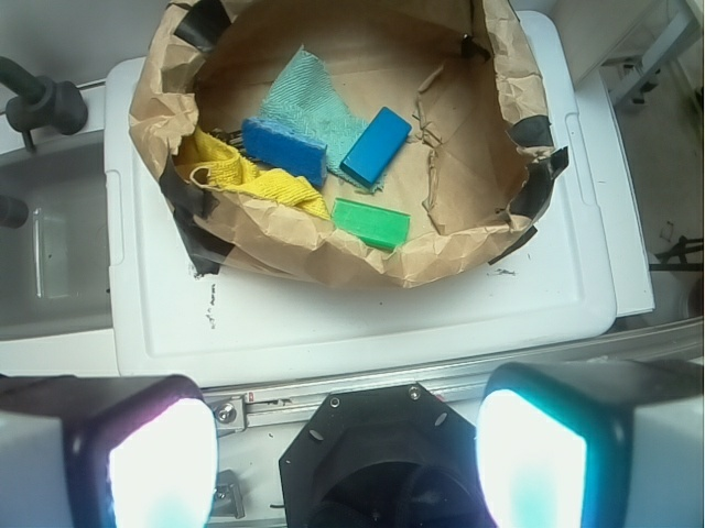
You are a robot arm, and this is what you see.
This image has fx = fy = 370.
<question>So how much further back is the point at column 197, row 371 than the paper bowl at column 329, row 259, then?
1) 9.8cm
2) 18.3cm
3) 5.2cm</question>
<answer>1)</answer>
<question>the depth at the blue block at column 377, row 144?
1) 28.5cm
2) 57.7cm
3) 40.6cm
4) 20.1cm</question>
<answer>1)</answer>
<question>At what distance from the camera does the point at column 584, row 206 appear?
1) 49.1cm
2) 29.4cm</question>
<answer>2)</answer>
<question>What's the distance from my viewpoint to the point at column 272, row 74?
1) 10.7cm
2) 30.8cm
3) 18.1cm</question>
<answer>2)</answer>
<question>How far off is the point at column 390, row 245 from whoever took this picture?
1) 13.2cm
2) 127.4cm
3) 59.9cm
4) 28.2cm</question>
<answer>4)</answer>
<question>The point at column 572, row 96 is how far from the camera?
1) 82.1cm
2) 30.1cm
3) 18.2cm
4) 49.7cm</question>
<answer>2)</answer>
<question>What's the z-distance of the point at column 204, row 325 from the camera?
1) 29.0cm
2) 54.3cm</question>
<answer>1)</answer>
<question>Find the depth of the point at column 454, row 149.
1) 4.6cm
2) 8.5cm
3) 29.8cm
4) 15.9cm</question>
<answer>3)</answer>
